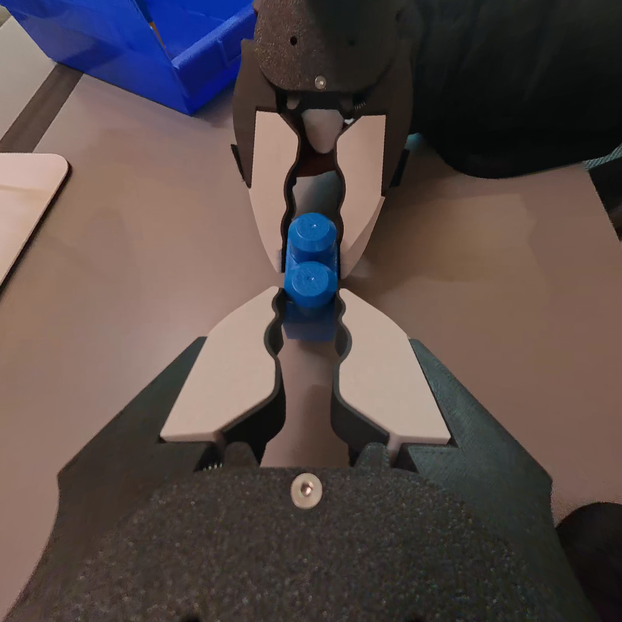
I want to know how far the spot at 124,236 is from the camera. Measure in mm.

235 mm

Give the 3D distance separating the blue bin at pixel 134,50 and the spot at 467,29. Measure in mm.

298 mm

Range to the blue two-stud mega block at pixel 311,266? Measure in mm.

131 mm

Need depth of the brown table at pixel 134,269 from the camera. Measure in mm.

221 mm

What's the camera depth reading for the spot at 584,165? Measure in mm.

249 mm

